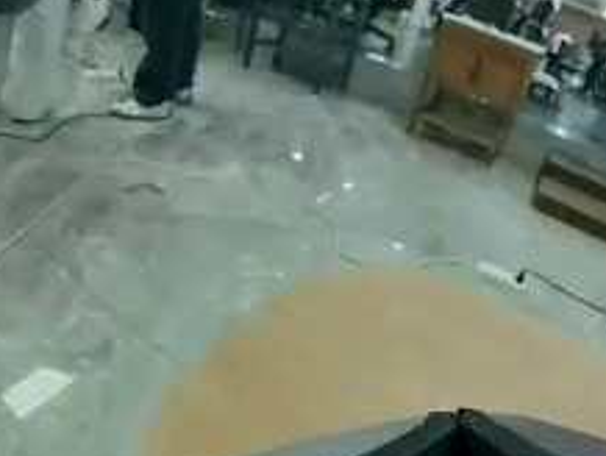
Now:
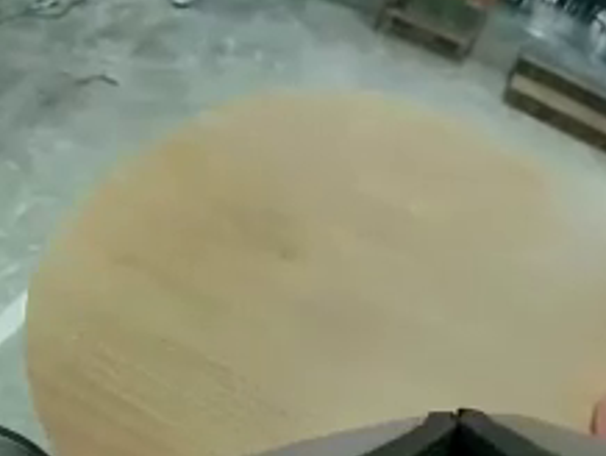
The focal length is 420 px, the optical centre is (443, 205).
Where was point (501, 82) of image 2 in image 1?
[530, 185]
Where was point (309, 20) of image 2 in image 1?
[346, 125]
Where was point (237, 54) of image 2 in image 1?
[277, 162]
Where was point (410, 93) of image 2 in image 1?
[440, 202]
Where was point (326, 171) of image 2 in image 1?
[367, 377]
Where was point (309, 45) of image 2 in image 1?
[346, 152]
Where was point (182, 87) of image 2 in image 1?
[224, 198]
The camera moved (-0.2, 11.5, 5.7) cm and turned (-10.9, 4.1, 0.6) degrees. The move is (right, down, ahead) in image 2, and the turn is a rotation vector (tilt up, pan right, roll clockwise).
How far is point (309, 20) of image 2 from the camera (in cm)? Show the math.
Match in image 1: (346, 125)
Lens distortion: too large to triangulate
Estimated depth ≈ 205.0 cm
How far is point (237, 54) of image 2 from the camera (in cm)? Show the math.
Match in image 1: (277, 162)
Lens distortion: too large to triangulate
Estimated depth ≈ 145.2 cm
